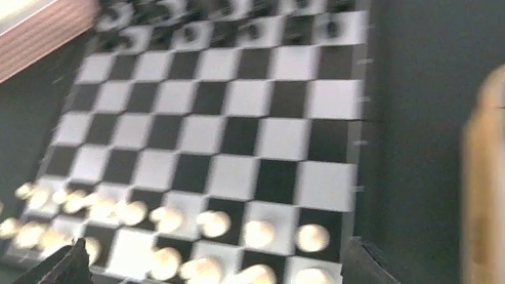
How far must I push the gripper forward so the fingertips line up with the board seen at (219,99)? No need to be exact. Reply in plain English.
Looks like 222 millimetres.
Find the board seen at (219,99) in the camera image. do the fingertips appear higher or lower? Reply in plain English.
The fingertips are lower in the camera image.
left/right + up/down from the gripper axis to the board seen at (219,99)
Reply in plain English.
Shift 5 millimetres right and 48 millimetres down.
